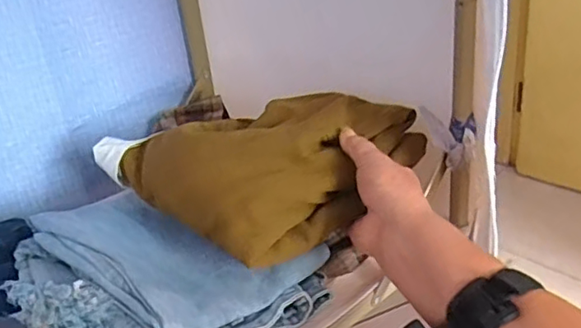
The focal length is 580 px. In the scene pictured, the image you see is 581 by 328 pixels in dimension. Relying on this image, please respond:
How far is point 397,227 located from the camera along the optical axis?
447 millimetres

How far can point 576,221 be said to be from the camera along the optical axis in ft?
5.476

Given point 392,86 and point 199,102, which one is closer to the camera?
point 392,86

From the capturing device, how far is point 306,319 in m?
0.509

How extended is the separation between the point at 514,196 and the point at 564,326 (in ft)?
5.024

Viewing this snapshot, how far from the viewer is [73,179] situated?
0.775 m

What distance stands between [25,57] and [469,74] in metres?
0.509

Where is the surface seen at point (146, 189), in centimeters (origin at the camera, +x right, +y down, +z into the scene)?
(-14.4, 2.6, 58.2)

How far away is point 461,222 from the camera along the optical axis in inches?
22.90

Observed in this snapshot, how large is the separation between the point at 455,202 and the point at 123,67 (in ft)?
1.558

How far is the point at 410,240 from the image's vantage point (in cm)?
43.5

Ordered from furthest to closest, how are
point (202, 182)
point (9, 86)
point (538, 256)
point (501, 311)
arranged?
point (538, 256) → point (9, 86) → point (202, 182) → point (501, 311)

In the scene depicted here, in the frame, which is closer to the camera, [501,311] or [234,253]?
[501,311]

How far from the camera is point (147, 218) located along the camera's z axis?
0.621 metres

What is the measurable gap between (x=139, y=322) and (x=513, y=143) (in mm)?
1628

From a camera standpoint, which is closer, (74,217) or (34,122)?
(74,217)

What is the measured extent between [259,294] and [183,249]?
11.0 cm

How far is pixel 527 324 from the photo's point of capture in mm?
355

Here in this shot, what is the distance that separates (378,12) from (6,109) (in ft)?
1.489

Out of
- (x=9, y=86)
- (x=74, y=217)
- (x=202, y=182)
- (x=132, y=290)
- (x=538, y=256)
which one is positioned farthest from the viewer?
(x=538, y=256)

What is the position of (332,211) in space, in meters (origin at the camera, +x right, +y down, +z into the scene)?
(0.038, 0.043, 0.531)

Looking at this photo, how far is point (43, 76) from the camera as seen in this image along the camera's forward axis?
0.717 m

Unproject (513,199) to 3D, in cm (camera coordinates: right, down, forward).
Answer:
(68.1, 10.9, 178.1)
